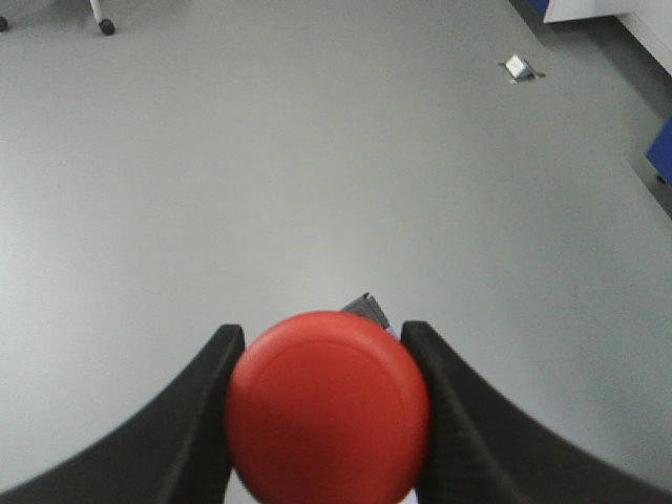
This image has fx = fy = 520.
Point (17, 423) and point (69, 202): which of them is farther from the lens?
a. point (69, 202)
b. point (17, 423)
a. point (69, 202)
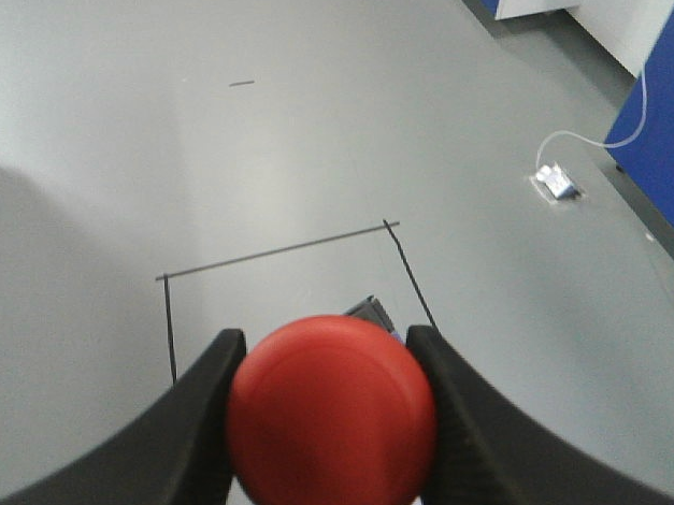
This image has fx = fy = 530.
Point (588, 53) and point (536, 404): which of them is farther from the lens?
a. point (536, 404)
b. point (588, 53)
b. point (588, 53)
